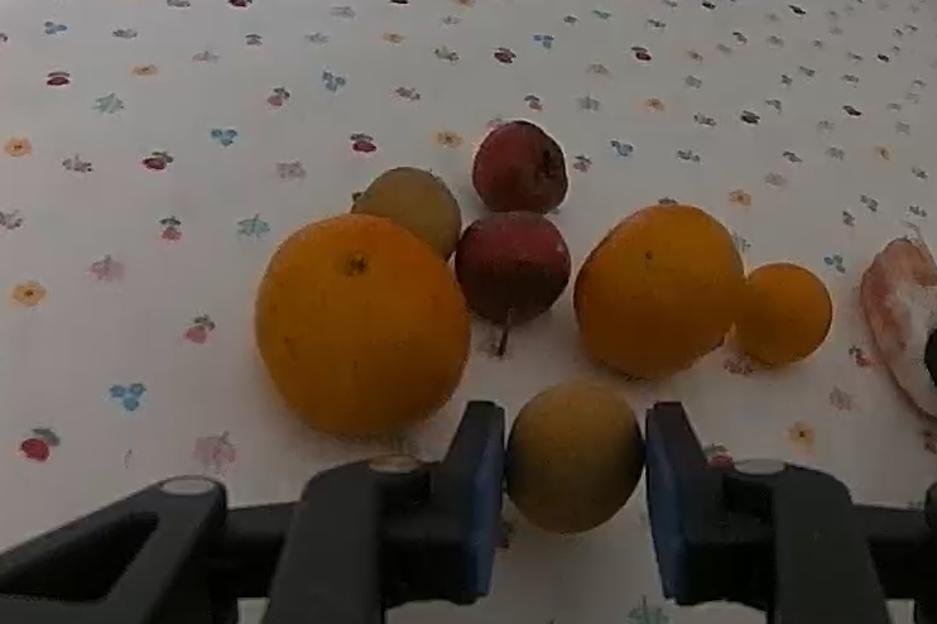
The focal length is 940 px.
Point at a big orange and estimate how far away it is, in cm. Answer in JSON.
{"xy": [363, 330], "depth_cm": 16.1}
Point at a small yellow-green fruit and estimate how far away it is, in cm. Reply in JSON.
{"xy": [412, 193], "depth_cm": 20.5}
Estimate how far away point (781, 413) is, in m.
0.218
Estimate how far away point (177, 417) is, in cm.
16.6
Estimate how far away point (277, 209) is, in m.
0.219
